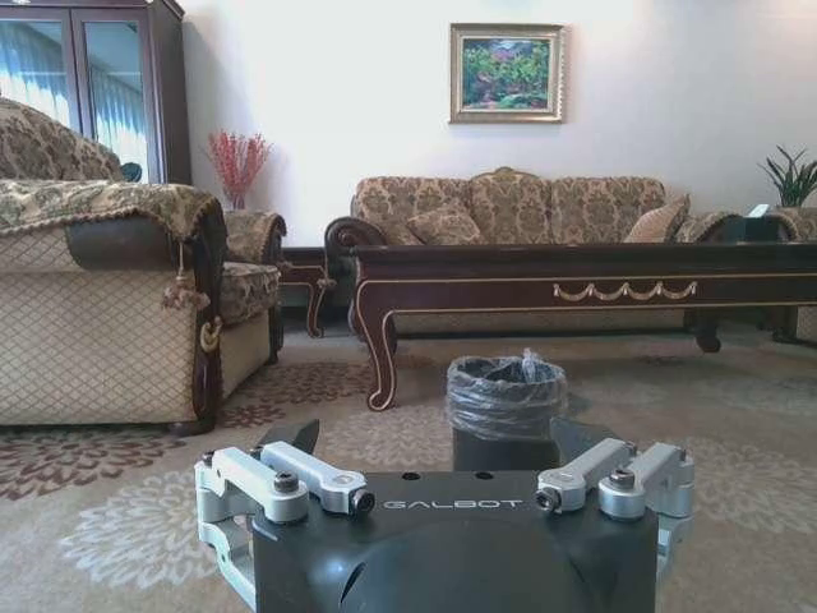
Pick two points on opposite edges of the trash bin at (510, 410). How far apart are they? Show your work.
Actual size ≈ 21.5 cm
Edges: (447, 412), (563, 409)
Size in pixels = √((563 - 447)² + (412 - 409)²) = 116 px
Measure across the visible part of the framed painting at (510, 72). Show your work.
Actual size ≈ 77.2 cm
Edges: (451, 72), (563, 72)
Size in pixels = 563 - 451 = 112 px
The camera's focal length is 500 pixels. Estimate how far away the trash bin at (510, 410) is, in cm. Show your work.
Depth = focal length × actual size / size in pixels = 500 × 21.5 / 116 = 92.7 cm
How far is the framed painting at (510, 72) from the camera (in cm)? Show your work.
Depth = focal length × actual size / size in pixels = 500 × 77.2 / 112 = 344.6 cm
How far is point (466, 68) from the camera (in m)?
3.418
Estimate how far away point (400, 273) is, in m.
1.516
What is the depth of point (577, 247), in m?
1.418
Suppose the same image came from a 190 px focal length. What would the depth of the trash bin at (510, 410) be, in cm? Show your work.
Depth = focal length × actual size / size in pixels = 190 × 21.5 / 116 = 35.2 cm
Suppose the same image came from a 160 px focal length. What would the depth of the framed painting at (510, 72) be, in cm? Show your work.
Depth = focal length × actual size / size in pixels = 160 × 77.2 / 112 = 110.3 cm
